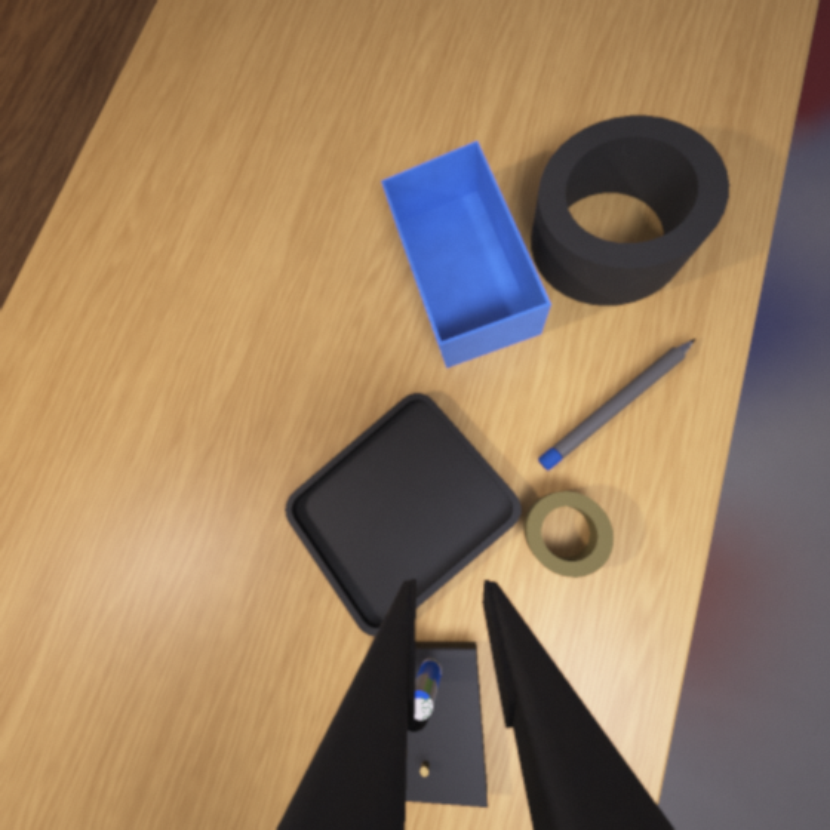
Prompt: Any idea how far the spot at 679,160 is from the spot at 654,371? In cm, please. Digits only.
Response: 13.2

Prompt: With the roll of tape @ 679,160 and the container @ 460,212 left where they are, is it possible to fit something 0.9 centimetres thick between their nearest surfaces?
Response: Yep

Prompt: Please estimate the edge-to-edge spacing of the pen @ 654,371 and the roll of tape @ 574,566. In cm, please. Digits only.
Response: 1.4

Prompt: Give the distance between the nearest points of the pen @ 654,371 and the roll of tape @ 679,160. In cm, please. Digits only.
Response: 4.0

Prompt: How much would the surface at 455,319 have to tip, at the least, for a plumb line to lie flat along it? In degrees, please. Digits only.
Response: 90

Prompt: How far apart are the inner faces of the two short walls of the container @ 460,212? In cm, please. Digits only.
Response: 13.0

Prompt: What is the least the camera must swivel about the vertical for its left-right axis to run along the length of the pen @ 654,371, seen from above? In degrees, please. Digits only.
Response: 39

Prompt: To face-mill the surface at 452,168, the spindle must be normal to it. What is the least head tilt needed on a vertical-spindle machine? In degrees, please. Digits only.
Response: 90

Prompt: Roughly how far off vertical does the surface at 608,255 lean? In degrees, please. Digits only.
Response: 90

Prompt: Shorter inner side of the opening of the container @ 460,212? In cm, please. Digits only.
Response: 6.9

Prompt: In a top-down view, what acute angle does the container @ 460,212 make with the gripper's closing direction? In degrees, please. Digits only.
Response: 72

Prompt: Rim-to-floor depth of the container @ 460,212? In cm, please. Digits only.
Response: 4.4

